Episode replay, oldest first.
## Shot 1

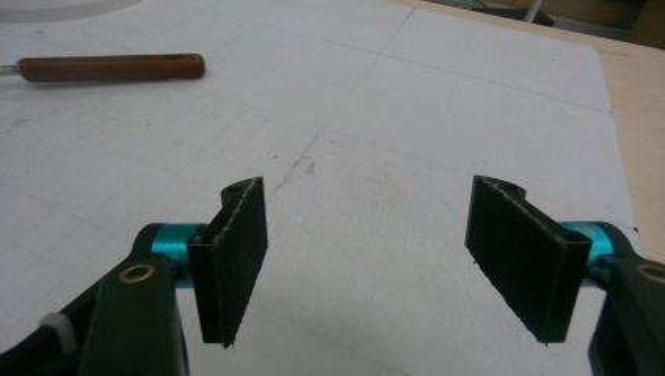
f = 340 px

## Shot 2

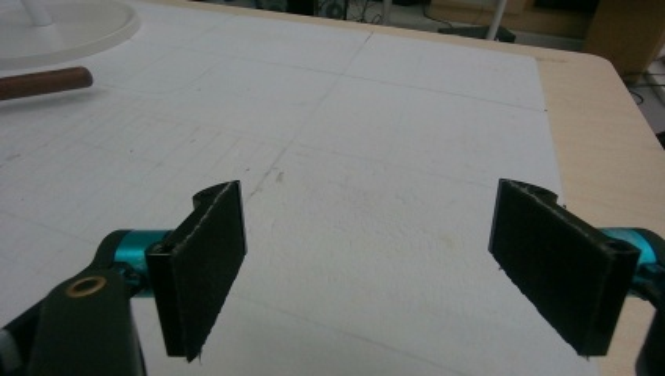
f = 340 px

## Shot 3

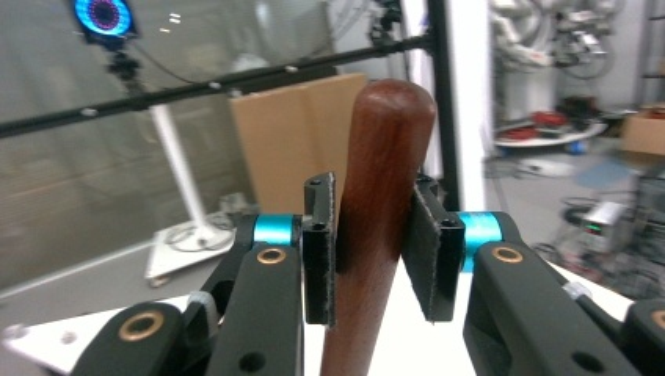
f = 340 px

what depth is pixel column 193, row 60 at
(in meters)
2.149
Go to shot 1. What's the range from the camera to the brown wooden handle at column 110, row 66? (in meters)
0.255
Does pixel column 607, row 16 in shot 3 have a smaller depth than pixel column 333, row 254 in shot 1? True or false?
false
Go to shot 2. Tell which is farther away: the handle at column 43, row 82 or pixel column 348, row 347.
handle at column 43, row 82
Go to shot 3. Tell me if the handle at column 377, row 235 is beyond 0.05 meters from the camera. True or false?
true
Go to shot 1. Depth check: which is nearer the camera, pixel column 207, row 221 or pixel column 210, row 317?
pixel column 210, row 317
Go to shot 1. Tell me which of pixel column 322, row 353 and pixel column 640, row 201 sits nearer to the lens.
pixel column 322, row 353
